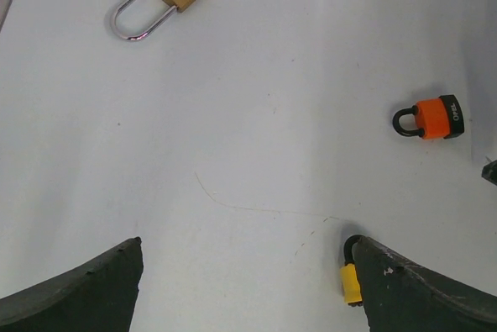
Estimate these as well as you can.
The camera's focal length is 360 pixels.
- If the orange padlock seen at (438, 113) had been mistakenly moved to exactly where the brass padlock seen at (138, 37) is, which way would it need to go back in the image, right or left?
- Right
- To slide the orange padlock seen at (438, 113) toward the brass padlock seen at (138, 37), which way do I push it, right or left, from the camera's view?
- Left
